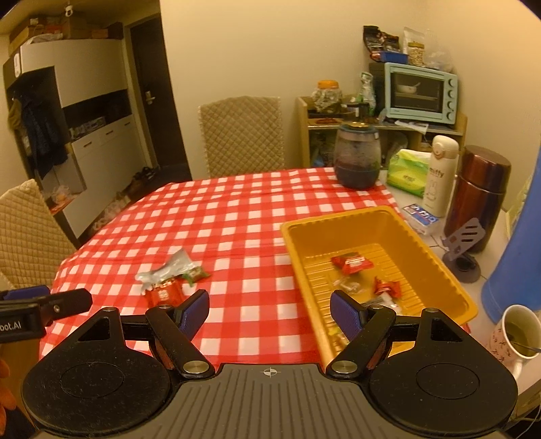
Of the two, point (x=215, y=319) and point (x=314, y=56), the farther is point (x=314, y=56).
By my estimate, the yellow tray at pixel (x=436, y=260) is 0.311 meters from the camera.
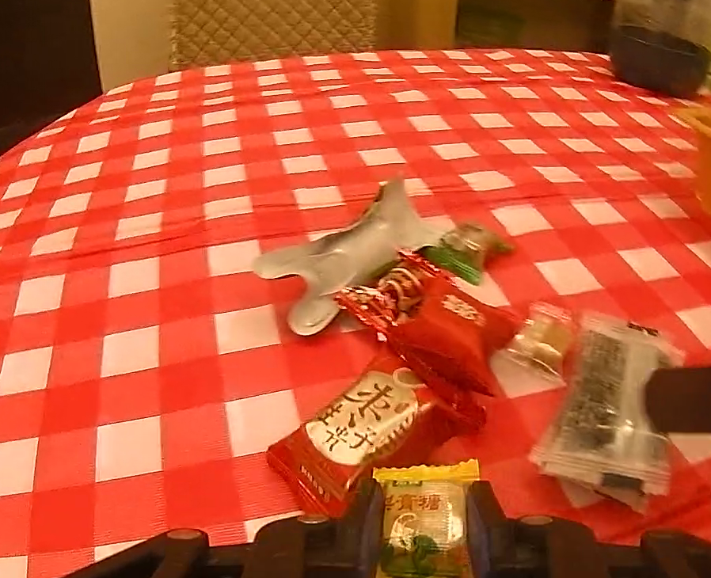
Of the two, the red rice-cracker packet at pixel (x=356, y=431) and point (x=693, y=342), the farther is point (x=693, y=342).
By my estimate, the yellow candy at pixel (x=424, y=531) is 0.128 meters from the camera.
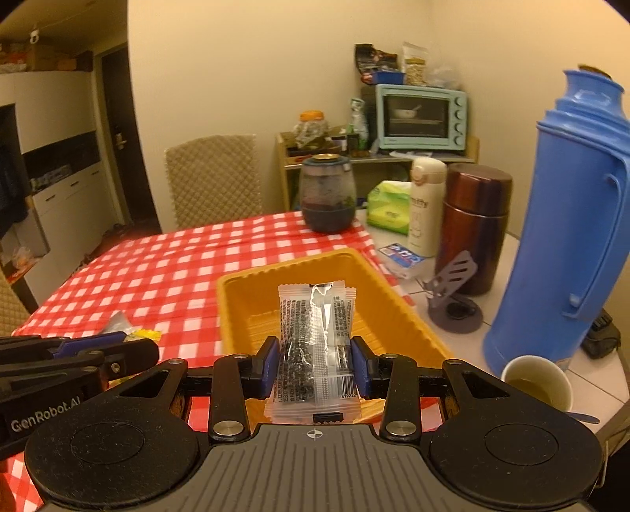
Of the two, the pale blue toaster oven at pixel (x=421, y=116) and the yellowish liquid at pixel (x=537, y=380), the farther is the pale blue toaster oven.
By my estimate, the slim white bottle at pixel (x=425, y=201) is 0.483 meters from the camera.
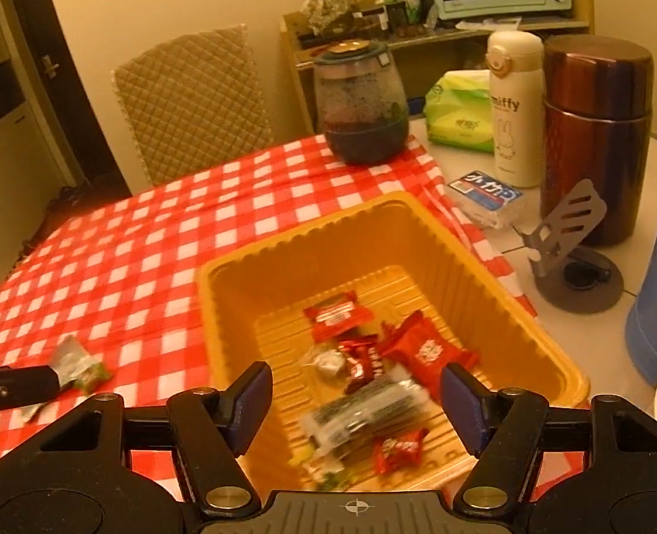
Of the two, point (x=334, y=314) and the yellow bin at pixel (x=533, y=330), the farther is point (x=334, y=314).
By my estimate, point (x=30, y=250) is 2.273 meters from the camera.
